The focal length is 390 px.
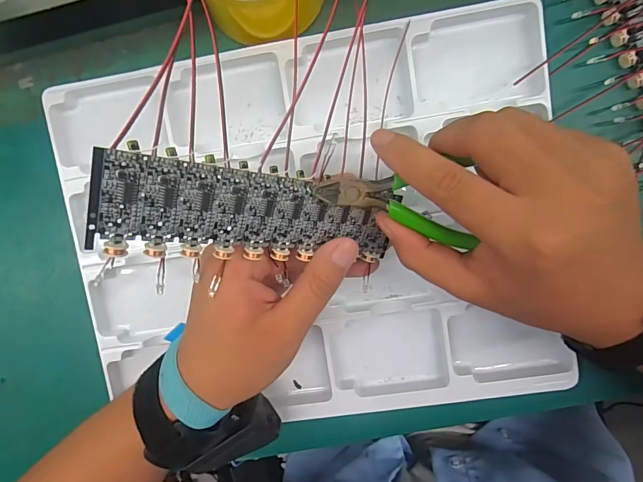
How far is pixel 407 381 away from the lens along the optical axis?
31.1cm

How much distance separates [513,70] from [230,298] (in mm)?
250

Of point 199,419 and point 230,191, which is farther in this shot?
point 199,419

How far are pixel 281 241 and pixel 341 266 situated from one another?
35 millimetres

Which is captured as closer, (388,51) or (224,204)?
(224,204)

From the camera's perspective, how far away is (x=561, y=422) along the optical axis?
0.426 meters

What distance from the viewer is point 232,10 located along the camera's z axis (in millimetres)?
266

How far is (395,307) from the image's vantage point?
0.973 ft

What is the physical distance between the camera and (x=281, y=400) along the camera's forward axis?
31.7 cm

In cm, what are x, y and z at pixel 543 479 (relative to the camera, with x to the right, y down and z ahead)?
(17.5, 18.9, 31.5)

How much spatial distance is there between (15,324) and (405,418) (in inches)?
17.58

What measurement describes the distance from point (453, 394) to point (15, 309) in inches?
14.11

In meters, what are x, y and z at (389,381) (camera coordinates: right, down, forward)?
(0.054, 0.111, 0.312)

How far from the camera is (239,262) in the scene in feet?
0.663

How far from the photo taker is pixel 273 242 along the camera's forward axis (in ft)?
0.673

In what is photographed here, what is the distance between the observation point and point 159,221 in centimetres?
17.0

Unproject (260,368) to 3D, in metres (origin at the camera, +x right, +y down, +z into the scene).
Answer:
(-0.034, 0.070, 0.217)

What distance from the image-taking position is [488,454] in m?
0.344

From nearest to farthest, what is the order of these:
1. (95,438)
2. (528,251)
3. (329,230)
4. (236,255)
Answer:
(528,251), (236,255), (329,230), (95,438)

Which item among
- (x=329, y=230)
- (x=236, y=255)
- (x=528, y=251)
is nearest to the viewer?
(x=528, y=251)

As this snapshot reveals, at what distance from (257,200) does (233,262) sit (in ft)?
0.115

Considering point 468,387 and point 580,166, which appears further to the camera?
point 468,387

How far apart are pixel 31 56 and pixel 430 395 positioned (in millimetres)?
410
